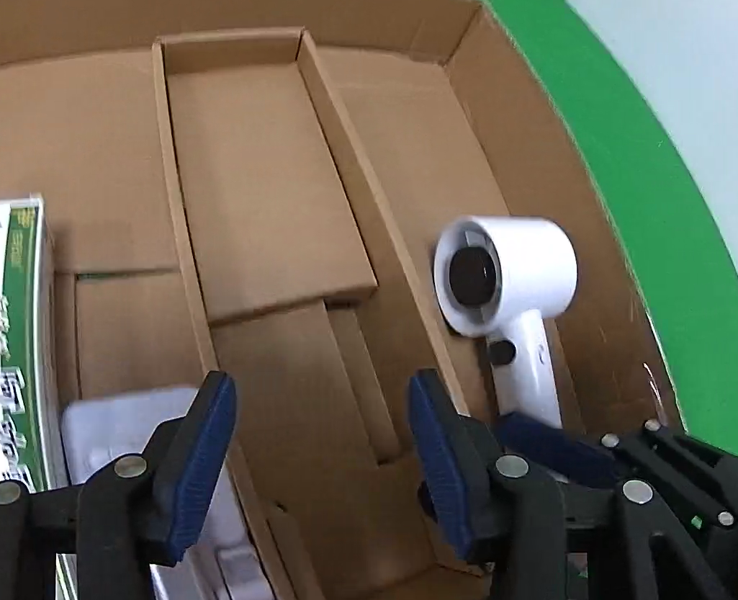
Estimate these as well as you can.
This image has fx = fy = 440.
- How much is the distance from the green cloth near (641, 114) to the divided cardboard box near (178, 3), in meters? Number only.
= 0.565
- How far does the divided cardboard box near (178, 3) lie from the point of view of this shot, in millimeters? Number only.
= 202
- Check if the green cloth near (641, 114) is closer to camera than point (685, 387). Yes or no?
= no
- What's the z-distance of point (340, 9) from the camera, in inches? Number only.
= 9.6
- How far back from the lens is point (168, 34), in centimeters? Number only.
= 22.0
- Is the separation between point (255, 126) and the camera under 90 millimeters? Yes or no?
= no
